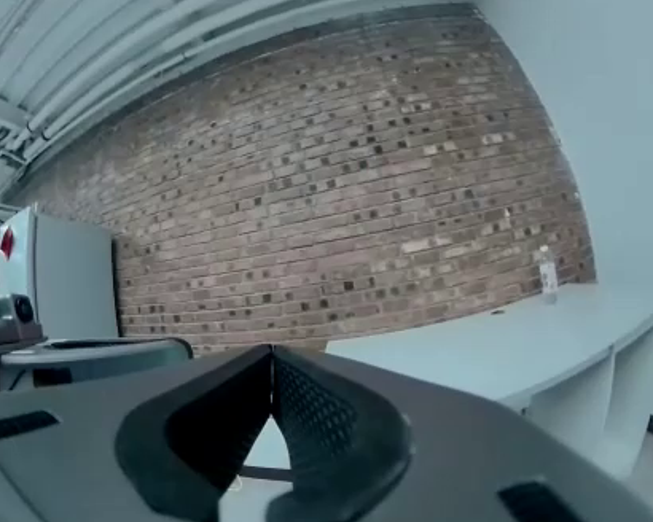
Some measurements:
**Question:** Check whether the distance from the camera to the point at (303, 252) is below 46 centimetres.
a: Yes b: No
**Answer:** b

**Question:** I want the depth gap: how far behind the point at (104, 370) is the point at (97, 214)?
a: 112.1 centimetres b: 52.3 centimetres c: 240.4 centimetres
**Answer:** a

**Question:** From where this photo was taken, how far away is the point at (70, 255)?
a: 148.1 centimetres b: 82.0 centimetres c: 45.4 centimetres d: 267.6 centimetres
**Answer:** b

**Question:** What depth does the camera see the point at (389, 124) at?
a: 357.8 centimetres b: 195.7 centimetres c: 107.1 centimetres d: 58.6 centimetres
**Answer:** c

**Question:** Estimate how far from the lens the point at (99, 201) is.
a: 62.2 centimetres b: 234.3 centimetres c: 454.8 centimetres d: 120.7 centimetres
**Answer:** d

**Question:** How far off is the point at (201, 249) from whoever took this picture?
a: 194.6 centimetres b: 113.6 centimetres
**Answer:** b

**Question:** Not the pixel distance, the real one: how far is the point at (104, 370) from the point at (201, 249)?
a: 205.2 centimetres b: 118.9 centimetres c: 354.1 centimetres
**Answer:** b

